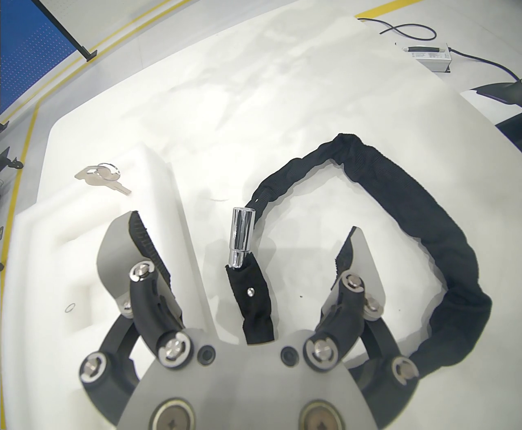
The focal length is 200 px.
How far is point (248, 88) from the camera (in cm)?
27.6
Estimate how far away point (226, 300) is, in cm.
17.8
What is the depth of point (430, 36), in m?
0.975
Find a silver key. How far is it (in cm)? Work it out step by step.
Pixel: (106, 175)
Opposite edges: (102, 185), (108, 163)
Apparent size = sqrt((108 - 102)**2 + (185 - 163)**2) = 23 px
Actual size ~ 2.1 cm
Distance = focal length * actual size / apparent size = 200 * 2.1 / 23 = 18.3 cm
